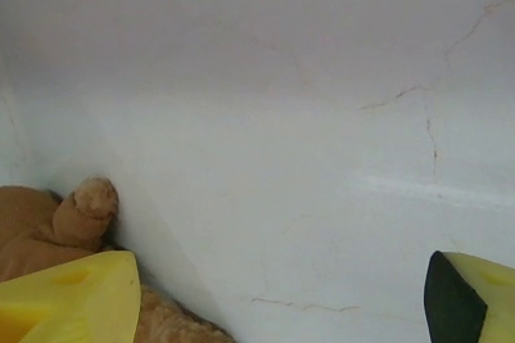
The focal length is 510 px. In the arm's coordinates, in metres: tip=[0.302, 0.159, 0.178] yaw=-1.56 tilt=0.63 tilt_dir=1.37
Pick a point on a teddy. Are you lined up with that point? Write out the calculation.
Teddy: pixel (16, 230)
Spot straight below the gripper: (504, 70)
Offset right in the picture ≈ -0.364 m
Offset up in the picture ≈ -0.198 m
Picture right, in the arm's axes = (cos(yaw), sin(yaw)) = (cos(-1.56), sin(-1.56)) = (0.011, -1.000)
Picture up, in the arm's axes = (-sin(yaw), cos(yaw)) = (1.000, 0.011)
Move = offset right * picture right + offset up * picture up = -0.364 * (0.011, -1.000) + (-0.198) * (1.000, 0.011) = (-0.202, 0.362) m
Goal = tip + move = (0.302, 0.159) + (-0.202, 0.362) = (0.100, 0.521) m
Length of the move = sqrt((-0.202)^2 + 0.362^2) = 0.415 m
Lined up (within 0.02 m)? 0.415 >= 0.02, so no
